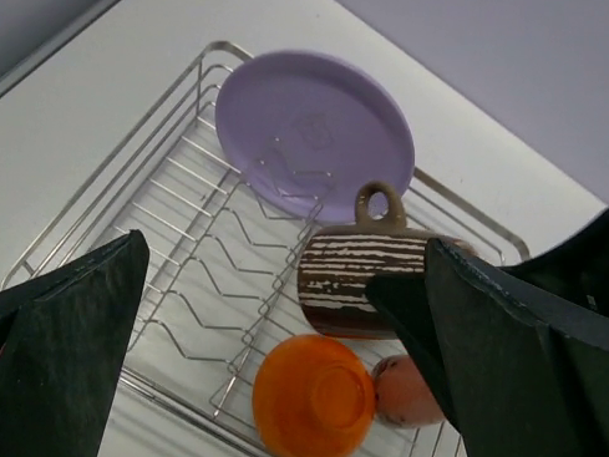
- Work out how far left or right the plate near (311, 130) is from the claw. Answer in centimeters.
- 1.1 cm right.
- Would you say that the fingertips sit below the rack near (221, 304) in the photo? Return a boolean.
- False.
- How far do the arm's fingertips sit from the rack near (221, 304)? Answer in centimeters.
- Roughly 35.7 cm.
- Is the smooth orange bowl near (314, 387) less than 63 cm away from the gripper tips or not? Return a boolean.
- True
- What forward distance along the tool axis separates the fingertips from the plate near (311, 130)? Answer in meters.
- Roughly 0.267 m.
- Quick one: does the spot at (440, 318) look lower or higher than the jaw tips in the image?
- Lower.
